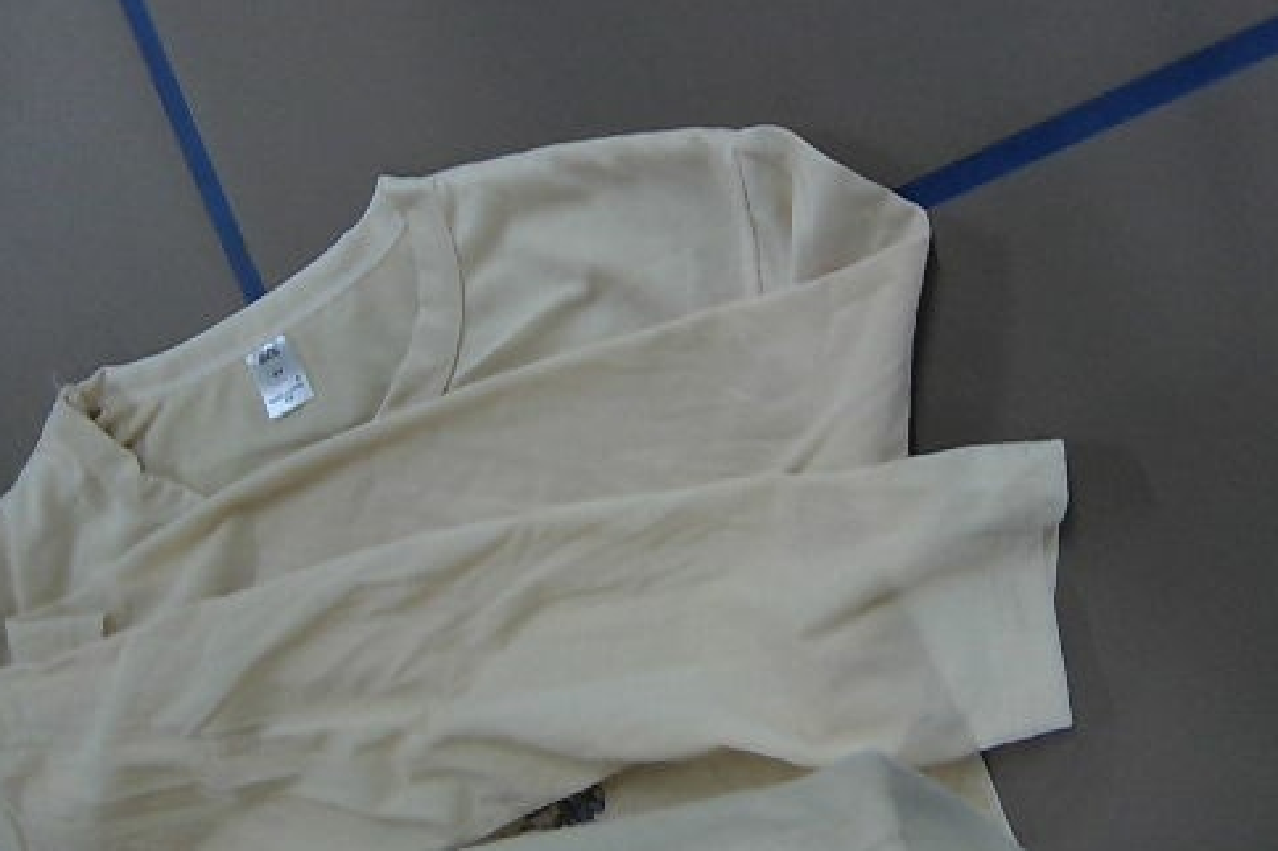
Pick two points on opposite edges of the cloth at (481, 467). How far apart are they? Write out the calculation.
Physical size ≈ 22.6 cm
Edge pixels: (437, 175), (533, 808)
Apparent size = √((533 − 437)² + (808 − 175)²) = 640 px
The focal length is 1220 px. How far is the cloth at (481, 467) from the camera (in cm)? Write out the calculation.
Depth = focal length × physical size / apparent size = 1220 × 22.6 / 640 = 43.1 cm
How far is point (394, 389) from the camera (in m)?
0.430
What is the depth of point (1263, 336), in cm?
35.3
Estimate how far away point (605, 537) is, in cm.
41.6
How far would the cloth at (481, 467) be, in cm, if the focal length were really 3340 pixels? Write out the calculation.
Depth = focal length × physical size / apparent size = 3340 × 22.6 / 640 = 117.9 cm
